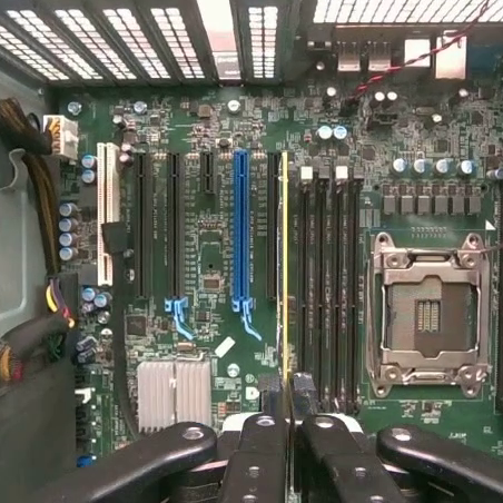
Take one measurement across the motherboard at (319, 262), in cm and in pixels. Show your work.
Actual span ≈ 20.1 cm
Endpoints: (319, 77), (319, 402)
Apparent span = 402 - 77 = 325 px
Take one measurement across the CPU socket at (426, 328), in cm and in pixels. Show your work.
Actual span ≈ 8.3 cm
Endpoints: (426, 383), (428, 249)
Apparent span = sqrt((428 - 426)^2 + (383 - 249)^2) = 134 px
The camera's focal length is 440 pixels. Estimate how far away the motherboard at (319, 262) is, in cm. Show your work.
Distance from the camera = focal length * actual span / apparent span = 440 * 20.1 / 325 = 27.2 cm
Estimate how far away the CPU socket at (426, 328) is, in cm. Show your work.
Distance from the camera = focal length * actual span / apparent span = 440 * 8.3 / 134 = 27.3 cm
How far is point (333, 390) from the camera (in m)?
0.272
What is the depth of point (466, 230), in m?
0.271
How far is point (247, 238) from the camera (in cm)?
26.7
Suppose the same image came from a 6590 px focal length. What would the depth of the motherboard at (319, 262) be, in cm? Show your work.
Distance from the camera = focal length * actual span / apparent span = 6590 * 20.1 / 325 = 407.6 cm
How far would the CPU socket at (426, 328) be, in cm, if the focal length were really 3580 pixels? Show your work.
Distance from the camera = focal length * actual span / apparent span = 3580 * 8.3 / 134 = 221.7 cm
